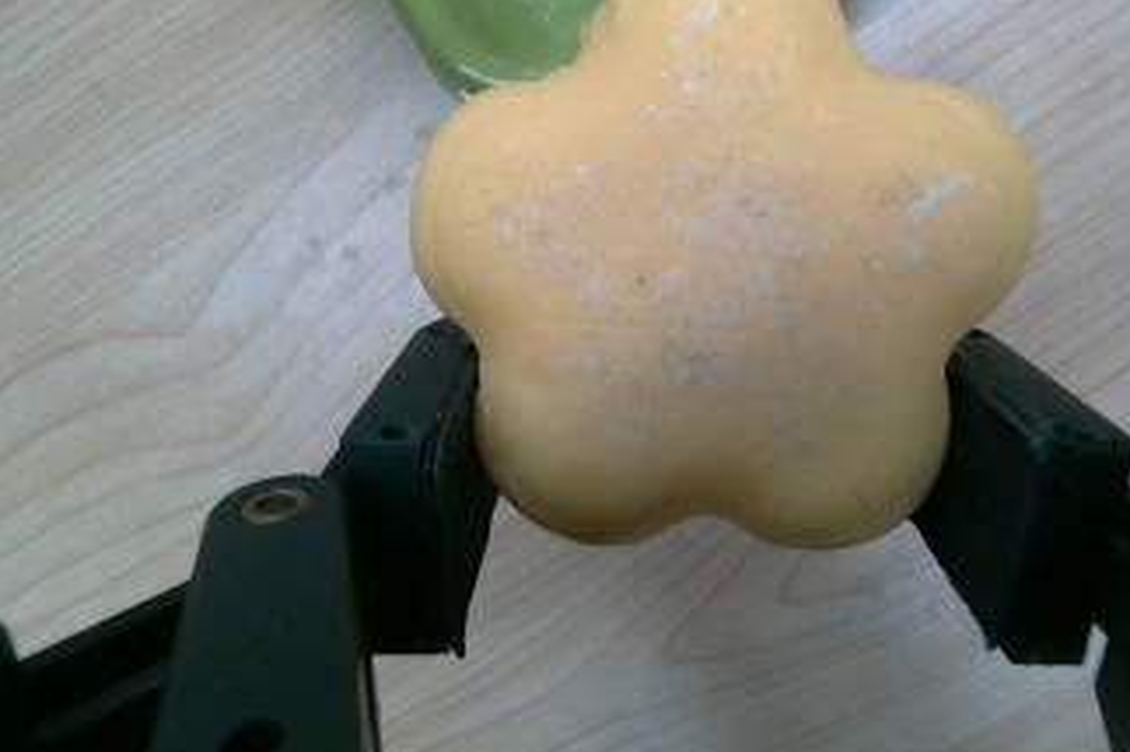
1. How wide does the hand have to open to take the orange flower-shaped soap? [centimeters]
6.3 cm
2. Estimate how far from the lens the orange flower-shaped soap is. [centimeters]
7.4 cm
